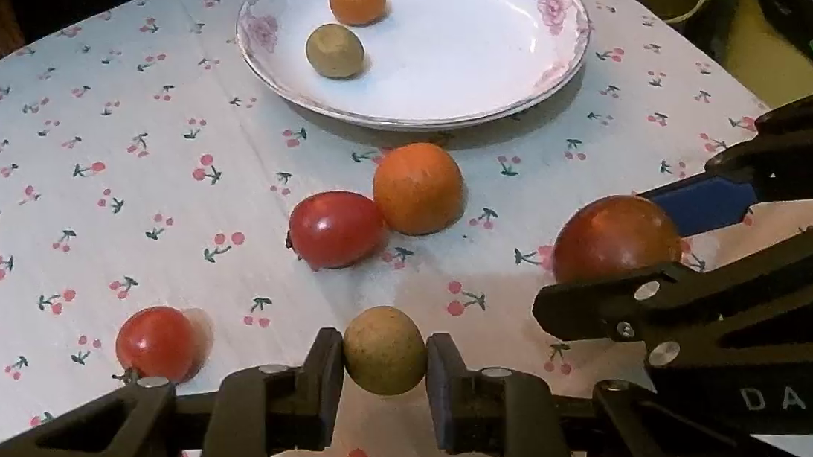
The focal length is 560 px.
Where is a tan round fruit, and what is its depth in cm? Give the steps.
Pixel: (381, 342)
Edges: (380, 307), (388, 395)
Span in pixels = √((388 - 380)² + (395 - 307)²) = 88 px
True span ≈ 2.4 cm
Depth = focal length × true span / span in pixels = 560 × 2.4 / 88 = 15.3 cm
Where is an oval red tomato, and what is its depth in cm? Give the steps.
Pixel: (332, 227)
Edges: (288, 235), (383, 223)
Span in pixels = √((383 - 288)² + (235 - 223)²) = 96 px
True span ≈ 3.6 cm
Depth = focal length × true span / span in pixels = 560 × 3.6 / 96 = 21.0 cm
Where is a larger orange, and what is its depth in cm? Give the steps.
Pixel: (419, 193)
Edges: (374, 200), (462, 178)
Span in pixels = √((462 - 374)² + (200 - 178)²) = 91 px
True span ≈ 3.4 cm
Depth = focal length × true span / span in pixels = 560 × 3.4 / 91 = 20.9 cm
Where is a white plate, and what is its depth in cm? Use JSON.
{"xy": [481, 33], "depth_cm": 29.6}
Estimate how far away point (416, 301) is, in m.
0.21
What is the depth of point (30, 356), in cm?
18.9
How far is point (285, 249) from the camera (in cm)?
22.1
